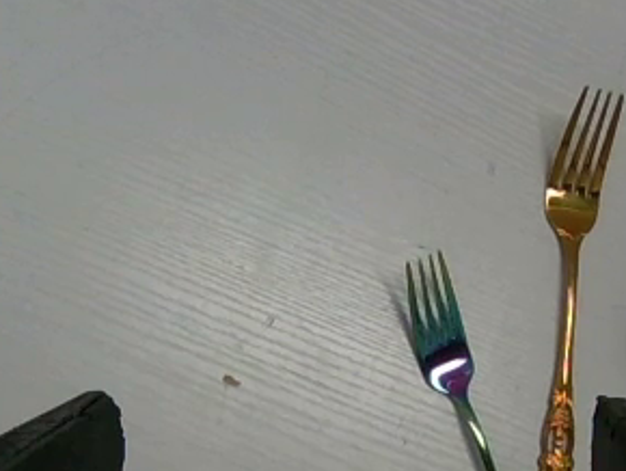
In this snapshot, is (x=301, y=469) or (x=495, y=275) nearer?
(x=301, y=469)

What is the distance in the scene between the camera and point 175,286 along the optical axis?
1.143ft

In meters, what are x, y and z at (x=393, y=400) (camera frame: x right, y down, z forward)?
(0.034, 0.070, 0.352)

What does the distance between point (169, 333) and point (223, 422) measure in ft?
0.136

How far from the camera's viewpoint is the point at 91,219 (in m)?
0.349

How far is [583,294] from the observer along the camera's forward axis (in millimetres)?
380

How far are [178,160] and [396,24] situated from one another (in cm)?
11.9

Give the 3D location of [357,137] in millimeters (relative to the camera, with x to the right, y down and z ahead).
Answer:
(20, -43, 379)

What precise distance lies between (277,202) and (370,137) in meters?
0.052

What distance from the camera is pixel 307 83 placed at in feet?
1.250

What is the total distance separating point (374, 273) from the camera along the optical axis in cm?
36.4

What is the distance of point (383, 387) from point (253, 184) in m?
0.101

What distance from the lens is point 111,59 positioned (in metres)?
0.368

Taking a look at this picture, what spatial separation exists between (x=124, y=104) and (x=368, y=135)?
0.104m

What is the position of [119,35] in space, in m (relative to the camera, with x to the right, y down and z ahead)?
(-0.080, -0.083, 0.371)

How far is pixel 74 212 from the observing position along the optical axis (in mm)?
349

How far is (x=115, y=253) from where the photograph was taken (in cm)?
34.8

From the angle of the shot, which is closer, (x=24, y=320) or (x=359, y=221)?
(x=24, y=320)

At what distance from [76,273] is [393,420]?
5.57 inches

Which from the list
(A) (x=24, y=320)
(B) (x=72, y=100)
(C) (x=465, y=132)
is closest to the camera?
(A) (x=24, y=320)

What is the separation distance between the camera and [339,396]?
0.349m

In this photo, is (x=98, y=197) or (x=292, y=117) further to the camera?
(x=292, y=117)

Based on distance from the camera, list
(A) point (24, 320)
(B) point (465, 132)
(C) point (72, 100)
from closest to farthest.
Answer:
(A) point (24, 320), (C) point (72, 100), (B) point (465, 132)
